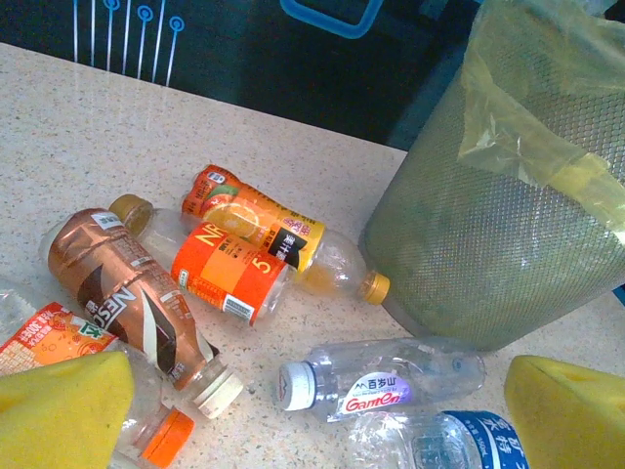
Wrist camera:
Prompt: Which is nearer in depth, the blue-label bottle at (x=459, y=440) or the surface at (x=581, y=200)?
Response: surface at (x=581, y=200)

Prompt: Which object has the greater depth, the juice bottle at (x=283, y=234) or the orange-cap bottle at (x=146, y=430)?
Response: juice bottle

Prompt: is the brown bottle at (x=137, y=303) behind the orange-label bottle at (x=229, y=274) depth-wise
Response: No.

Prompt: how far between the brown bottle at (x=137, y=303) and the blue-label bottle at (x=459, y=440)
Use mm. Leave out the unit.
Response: 241

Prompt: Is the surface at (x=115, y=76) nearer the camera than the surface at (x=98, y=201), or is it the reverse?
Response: surface at (x=98, y=201)

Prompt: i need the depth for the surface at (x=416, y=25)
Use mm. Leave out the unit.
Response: 529

